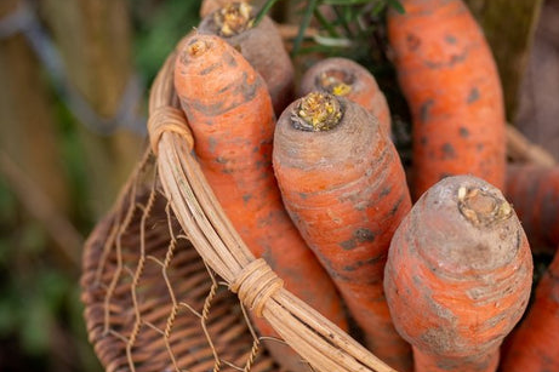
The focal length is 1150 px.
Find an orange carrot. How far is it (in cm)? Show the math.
Position in the image: (247, 170)
Edge pixels: (194, 36), (301, 371)
Apparent size = √((301 - 194)² + (371 - 36)²) = 352 px
True size ≈ 16.0 cm
Depth = focal length × true size / apparent size = 1150 × 16.0 / 352 = 52.3 cm
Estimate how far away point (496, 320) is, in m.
0.472
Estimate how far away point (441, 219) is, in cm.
45.3
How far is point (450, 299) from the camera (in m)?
0.462
